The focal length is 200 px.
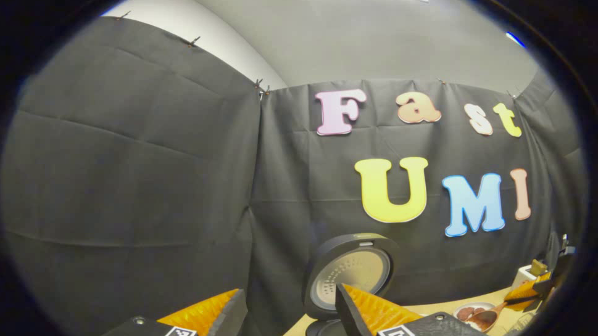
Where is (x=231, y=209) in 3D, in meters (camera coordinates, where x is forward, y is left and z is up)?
(0.898, 0.332, -0.223)

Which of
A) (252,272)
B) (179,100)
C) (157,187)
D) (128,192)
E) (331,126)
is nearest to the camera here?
(128,192)

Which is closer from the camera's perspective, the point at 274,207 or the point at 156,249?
the point at 156,249

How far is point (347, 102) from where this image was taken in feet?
3.683

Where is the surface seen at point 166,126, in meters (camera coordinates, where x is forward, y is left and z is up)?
(0.673, 0.546, 0.219)

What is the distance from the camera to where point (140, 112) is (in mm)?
557

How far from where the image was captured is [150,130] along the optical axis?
0.602 metres

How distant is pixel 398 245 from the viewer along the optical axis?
0.734m

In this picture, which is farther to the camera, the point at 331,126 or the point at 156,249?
the point at 331,126

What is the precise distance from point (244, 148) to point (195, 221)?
556mm

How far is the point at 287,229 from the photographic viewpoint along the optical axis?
0.926 m

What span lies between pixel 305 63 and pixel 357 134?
2500 millimetres

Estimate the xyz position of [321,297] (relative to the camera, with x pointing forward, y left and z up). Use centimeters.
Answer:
(37.0, -5.8, -34.5)

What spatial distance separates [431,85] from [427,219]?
0.962 metres

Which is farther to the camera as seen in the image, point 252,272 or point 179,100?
point 252,272

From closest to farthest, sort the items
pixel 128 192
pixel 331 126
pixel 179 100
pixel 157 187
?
pixel 128 192 → pixel 157 187 → pixel 179 100 → pixel 331 126

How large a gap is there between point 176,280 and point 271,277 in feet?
1.631

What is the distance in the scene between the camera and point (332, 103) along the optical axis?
115.5 cm

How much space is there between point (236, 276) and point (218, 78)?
1253 millimetres

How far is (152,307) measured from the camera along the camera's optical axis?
382 mm

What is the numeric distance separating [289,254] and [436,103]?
50.14 inches

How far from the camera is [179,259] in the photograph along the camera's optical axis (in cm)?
57.9

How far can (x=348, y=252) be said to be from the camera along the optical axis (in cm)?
37.3
